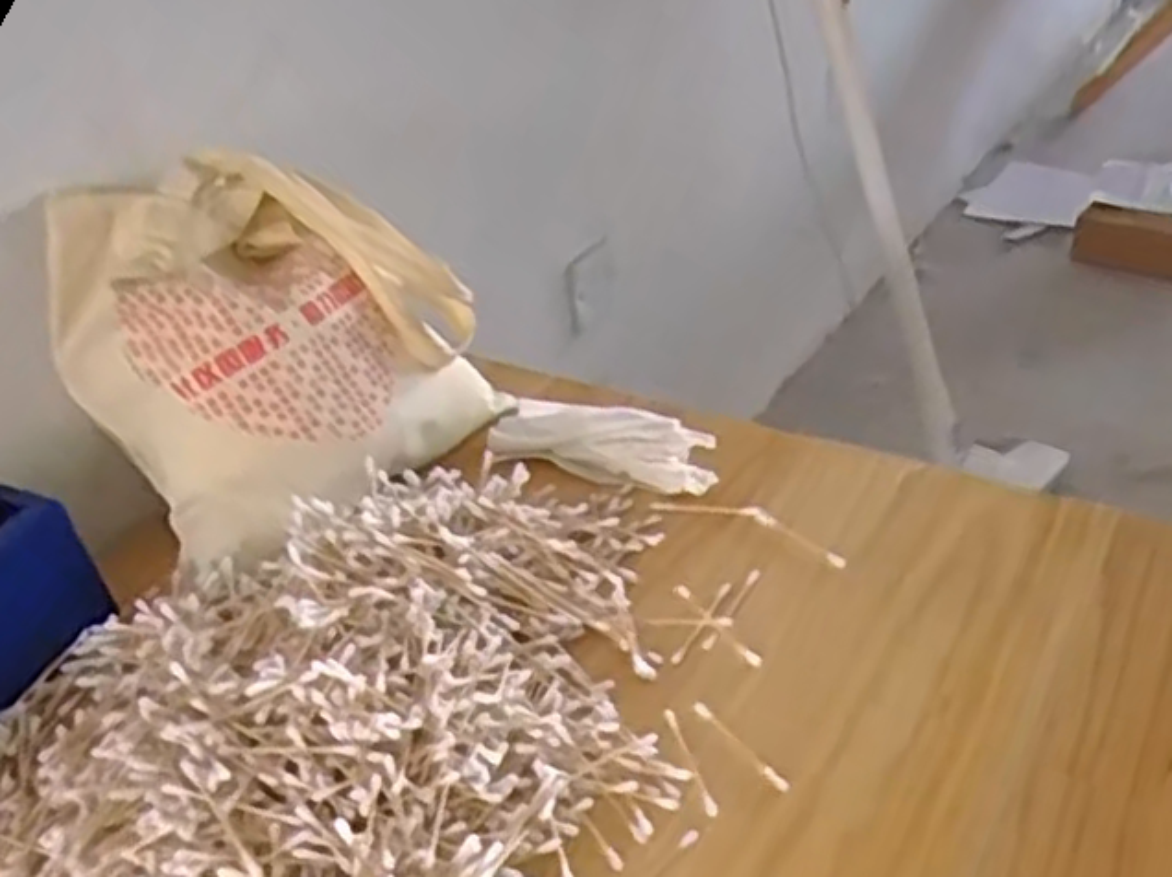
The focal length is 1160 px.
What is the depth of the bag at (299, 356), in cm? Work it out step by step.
Edge pixels: (65, 191), (266, 551)
Physical size ≈ 28.7 cm
Size in the image = √((266 − 65)² + (551 − 191)²) = 412 px
Depth = focal length × physical size ÷ size in the image = 1160 × 28.7 ÷ 412 = 80.8 cm
